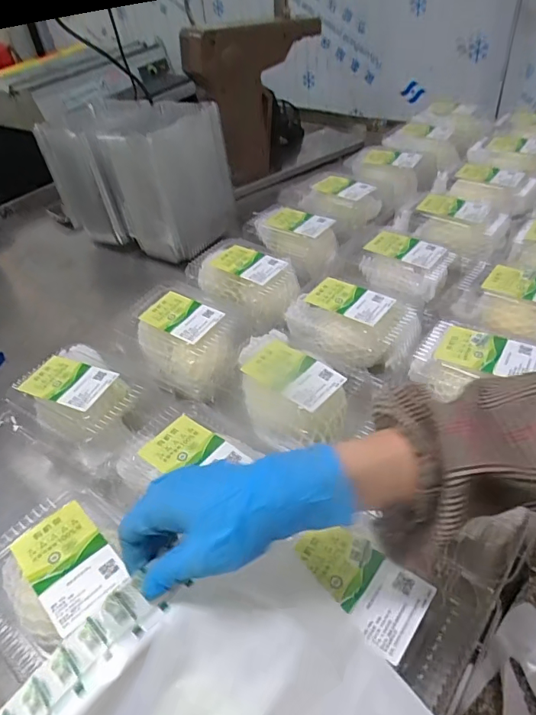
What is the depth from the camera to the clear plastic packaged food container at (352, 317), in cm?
61.5
